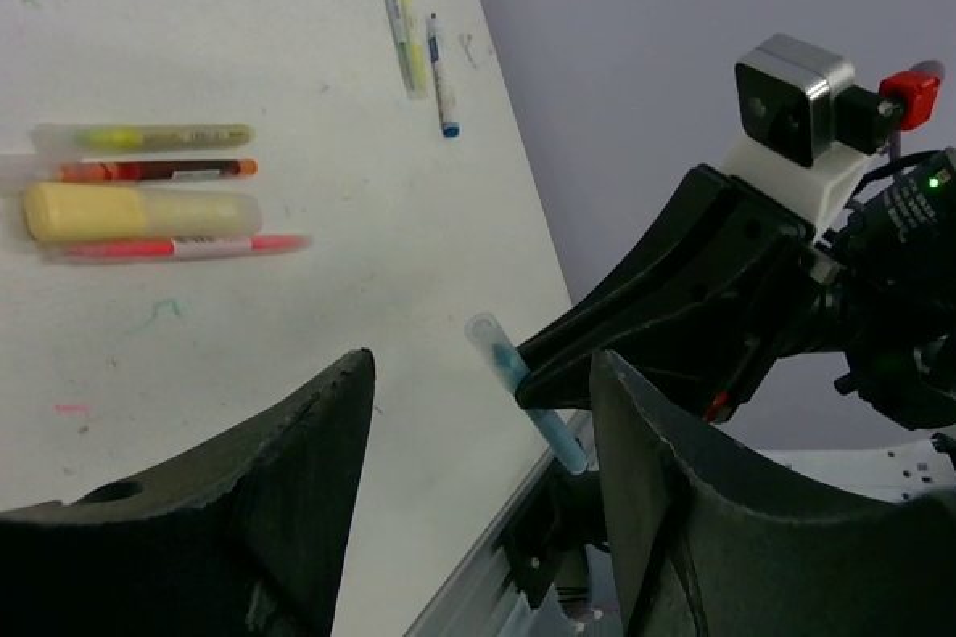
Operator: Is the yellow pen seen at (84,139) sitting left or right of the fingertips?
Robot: Left
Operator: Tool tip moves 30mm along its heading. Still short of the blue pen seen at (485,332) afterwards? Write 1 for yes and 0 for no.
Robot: 1
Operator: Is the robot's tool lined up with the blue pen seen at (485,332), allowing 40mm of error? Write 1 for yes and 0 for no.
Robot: 0
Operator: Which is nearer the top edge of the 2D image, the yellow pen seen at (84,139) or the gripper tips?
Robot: The yellow pen seen at (84,139)
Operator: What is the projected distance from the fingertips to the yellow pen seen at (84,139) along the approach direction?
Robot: 145mm
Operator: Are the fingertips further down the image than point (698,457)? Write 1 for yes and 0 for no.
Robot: 0
